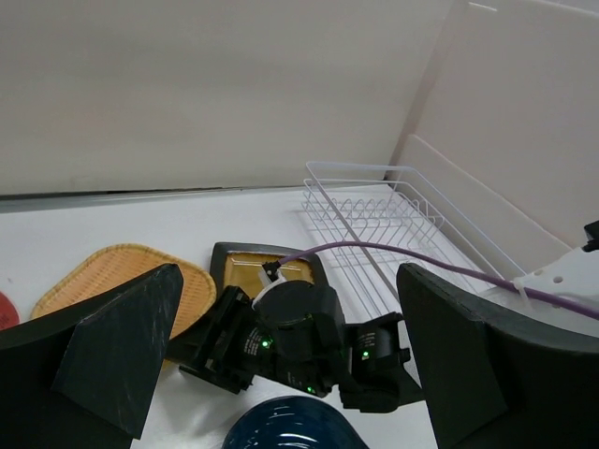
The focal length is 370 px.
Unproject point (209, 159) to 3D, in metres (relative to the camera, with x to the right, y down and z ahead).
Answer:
(-0.194, -0.147, 0.763)

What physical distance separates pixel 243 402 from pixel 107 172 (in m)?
0.483

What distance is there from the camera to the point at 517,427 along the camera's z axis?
7.1 centimetres

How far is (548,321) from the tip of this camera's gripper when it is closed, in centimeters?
23.7

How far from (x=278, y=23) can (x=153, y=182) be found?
38.5 centimetres

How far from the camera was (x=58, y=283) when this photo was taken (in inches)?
18.93

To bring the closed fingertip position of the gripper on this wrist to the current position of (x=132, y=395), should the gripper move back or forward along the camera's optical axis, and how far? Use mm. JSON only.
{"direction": "back", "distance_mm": 41}

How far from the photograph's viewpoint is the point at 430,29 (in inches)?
33.32

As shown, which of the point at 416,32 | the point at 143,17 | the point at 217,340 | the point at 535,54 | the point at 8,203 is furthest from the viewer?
the point at 416,32

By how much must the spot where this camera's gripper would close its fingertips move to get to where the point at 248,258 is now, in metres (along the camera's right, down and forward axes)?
(-0.087, 0.034, 0.484)

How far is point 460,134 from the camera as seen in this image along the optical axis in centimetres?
89.8

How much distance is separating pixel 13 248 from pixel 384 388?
1.799 ft

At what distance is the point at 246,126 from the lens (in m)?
0.760

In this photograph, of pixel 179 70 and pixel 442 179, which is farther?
pixel 442 179

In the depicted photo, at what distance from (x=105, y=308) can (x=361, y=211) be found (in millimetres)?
828

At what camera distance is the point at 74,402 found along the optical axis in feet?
0.268

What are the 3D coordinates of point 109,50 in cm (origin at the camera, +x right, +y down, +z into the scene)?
(-29.6, -27.5, 55.6)

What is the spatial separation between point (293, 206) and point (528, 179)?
513 mm

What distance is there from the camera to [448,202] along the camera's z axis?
94.4 cm

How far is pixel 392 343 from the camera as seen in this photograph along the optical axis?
1.102 feet

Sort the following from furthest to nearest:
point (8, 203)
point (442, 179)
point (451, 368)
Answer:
point (442, 179)
point (8, 203)
point (451, 368)

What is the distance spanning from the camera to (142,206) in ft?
2.235

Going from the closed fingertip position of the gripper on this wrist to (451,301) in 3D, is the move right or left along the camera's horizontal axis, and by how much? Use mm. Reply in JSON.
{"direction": "right", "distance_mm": 46}

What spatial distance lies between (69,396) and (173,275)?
0.214 ft

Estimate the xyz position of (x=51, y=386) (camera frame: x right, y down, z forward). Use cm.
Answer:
(-5.2, 3.2, 7.4)

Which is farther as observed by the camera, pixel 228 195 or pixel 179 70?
pixel 228 195
